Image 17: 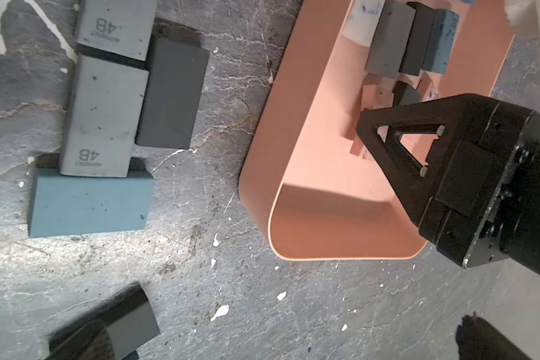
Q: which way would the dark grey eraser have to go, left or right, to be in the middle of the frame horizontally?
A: right
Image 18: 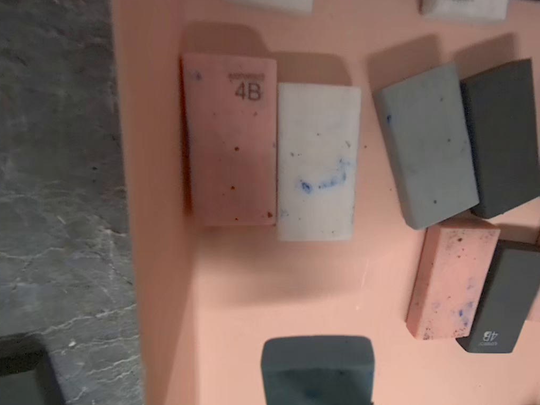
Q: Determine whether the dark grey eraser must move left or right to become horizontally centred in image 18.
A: left
